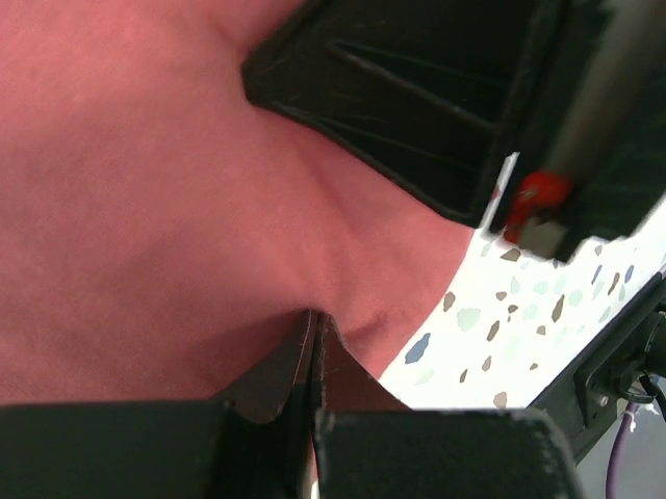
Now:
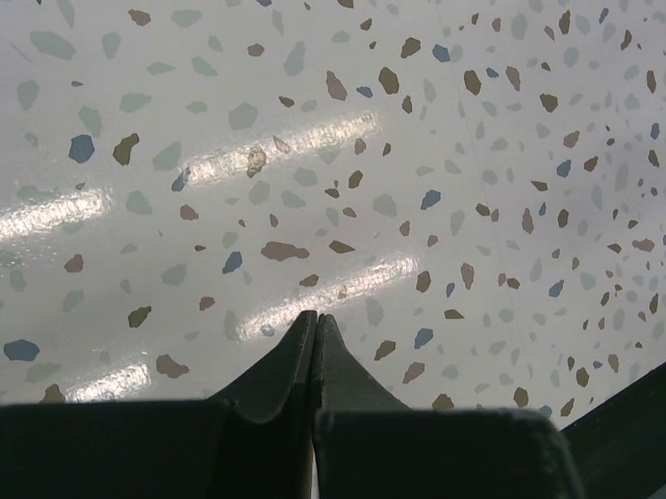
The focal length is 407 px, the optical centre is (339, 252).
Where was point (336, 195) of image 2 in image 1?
out of view
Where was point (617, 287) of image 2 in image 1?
[511, 308]
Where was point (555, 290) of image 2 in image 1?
[415, 353]
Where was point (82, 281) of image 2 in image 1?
out of view
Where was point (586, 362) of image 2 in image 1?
hidden
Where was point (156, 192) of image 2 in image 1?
out of view
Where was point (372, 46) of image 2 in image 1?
out of view
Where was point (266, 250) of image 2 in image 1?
out of view
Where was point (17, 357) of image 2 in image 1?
out of view
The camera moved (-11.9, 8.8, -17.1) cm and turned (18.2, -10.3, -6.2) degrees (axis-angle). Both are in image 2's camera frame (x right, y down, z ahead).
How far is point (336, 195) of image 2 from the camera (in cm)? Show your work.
In image 1: out of view, so can't triangulate
Depth by eye ≈ 27.3 cm
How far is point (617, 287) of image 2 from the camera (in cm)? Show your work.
In image 1: (511, 308)
Lens distortion: small
Corrected for the turn = (511, 308) rotated by (-18.2, 10.3, 6.2) degrees = (617, 494)
Disparity in y = 494 − 287 = 207 px
Pixels from centre = 494 − 252 = 242 px
Depth = (focal length × move down − pixels from centre × move ahead) ÷ disparity = (407 × 8.8 − 242 × (-17.1)) ÷ 207 = (3581.6 − (-4138.2)) ÷ 207 = 7719.8 ÷ 207 = 37.3 cm
